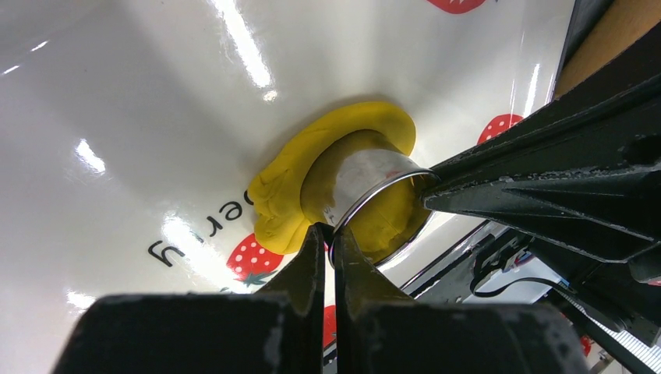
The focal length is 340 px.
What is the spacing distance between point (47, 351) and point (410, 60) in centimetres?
19.3

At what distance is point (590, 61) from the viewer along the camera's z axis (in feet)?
0.707

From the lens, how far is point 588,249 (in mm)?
135

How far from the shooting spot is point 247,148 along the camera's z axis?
0.130 m

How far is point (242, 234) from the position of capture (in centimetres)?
15.6

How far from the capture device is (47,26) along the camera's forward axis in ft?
0.261

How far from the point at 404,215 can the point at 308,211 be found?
1.86 inches

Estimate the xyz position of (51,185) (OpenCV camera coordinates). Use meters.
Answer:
(-0.085, -0.001, 0.100)

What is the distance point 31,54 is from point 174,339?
3.55 inches

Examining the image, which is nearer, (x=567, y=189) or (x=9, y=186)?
(x=9, y=186)

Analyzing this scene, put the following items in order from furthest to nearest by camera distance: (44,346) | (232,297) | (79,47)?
(44,346), (79,47), (232,297)

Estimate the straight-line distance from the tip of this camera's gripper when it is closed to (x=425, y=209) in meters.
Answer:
0.048

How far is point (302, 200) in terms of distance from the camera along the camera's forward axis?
0.150 metres

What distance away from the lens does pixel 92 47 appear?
0.086 meters

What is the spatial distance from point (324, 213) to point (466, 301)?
36.0cm

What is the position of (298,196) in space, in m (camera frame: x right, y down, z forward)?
(-0.016, 0.004, 0.148)

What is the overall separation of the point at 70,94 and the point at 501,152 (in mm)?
140

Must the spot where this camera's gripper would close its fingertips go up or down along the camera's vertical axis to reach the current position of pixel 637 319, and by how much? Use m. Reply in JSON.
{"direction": "down", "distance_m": 0.098}

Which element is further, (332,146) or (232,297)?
(332,146)

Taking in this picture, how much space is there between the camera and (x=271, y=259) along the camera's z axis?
0.178 metres

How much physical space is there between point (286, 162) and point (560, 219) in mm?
116

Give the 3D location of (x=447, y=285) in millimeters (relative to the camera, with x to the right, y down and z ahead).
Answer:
(122, 106, 367)

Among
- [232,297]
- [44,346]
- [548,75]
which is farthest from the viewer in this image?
[548,75]

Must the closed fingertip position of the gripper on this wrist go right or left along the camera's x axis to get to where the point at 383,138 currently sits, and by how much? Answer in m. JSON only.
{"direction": "right", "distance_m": 0.024}

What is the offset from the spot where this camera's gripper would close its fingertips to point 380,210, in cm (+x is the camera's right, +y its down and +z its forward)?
(2.3, -0.8, 1.0)

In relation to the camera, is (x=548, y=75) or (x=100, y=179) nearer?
(x=100, y=179)

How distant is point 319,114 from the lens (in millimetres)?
138
